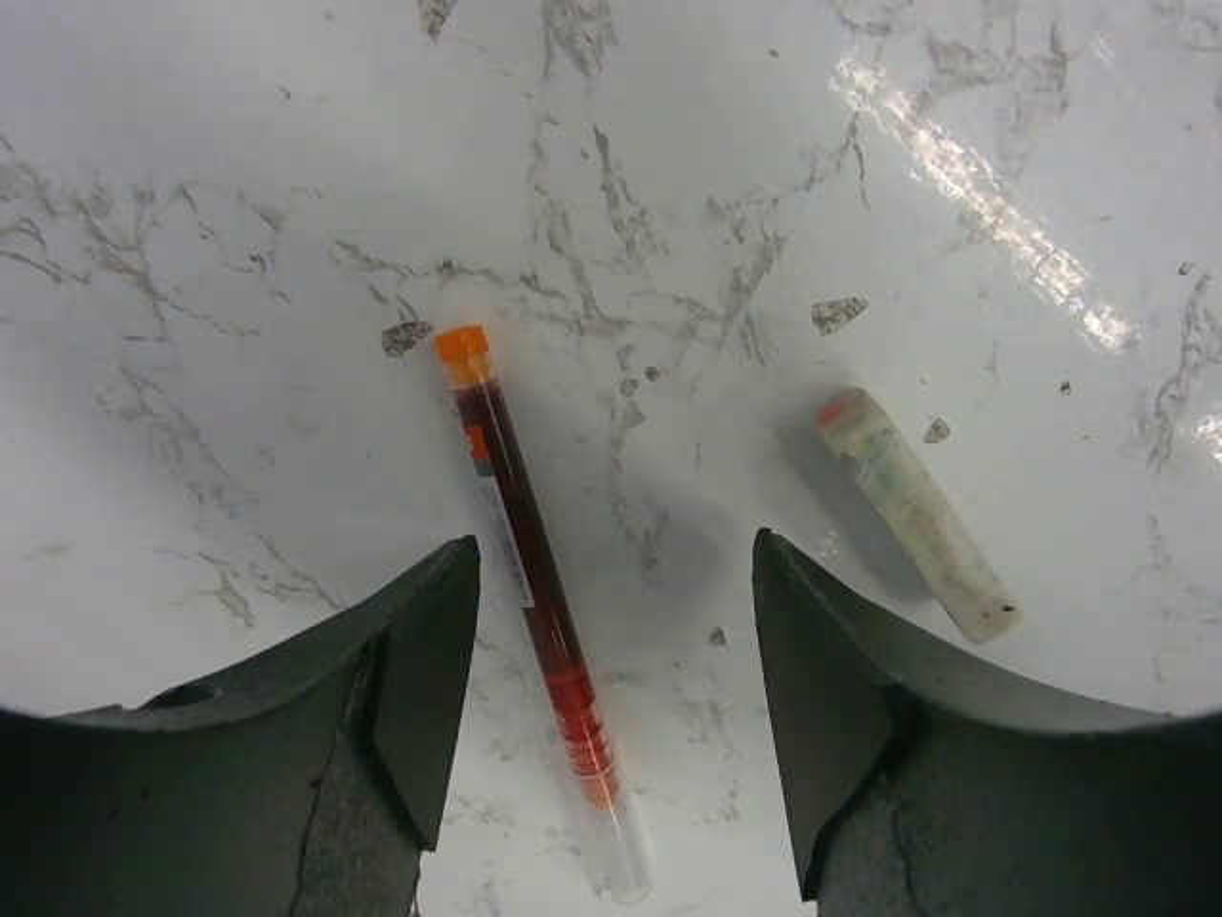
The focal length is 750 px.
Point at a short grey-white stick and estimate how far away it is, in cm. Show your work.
Location: (917, 512)
Edge pixels: (835, 400), (1002, 633)
Apparent size = sqrt((1002 - 835)^2 + (633 - 400)^2) = 287 px
True size ≈ 5.6 cm
Distance = focal length * true size / apparent size = 750 * 5.6 / 287 = 14.6 cm
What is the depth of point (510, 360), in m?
0.149
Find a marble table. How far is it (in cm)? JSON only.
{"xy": [231, 191], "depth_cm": 13.9}
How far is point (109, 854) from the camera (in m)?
0.047
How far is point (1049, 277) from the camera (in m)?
0.146
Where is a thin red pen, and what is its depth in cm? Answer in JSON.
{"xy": [531, 612], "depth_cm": 15.7}
